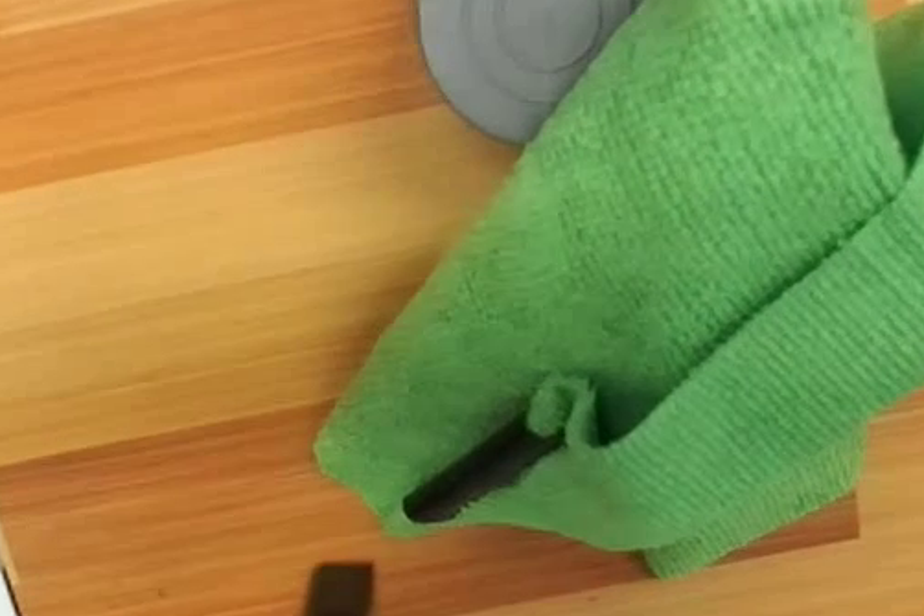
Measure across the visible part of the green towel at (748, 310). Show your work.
Actual size: about 7.9 cm
Endpoints: (531, 144), (879, 410)
Size in pixels = sqrt((879 - 531)^2 + (410 - 144)^2) = 438 px
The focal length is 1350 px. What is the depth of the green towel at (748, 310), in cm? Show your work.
Depth = focal length * actual size / size in pixels = 1350 * 7.9 / 438 = 24.3 cm
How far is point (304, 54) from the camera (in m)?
0.28
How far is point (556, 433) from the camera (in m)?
0.26
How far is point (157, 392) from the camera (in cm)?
30.9
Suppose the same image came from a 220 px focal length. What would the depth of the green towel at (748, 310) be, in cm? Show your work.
Depth = focal length * actual size / size in pixels = 220 * 7.9 / 438 = 4.0 cm
